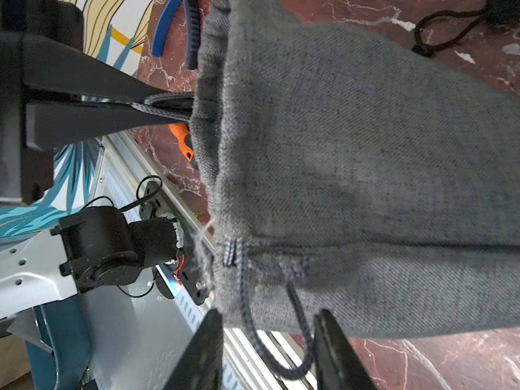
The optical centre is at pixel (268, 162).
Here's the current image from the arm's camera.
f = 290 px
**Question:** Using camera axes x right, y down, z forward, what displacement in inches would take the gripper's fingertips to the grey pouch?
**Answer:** (2.3, -1.3, 0.8)

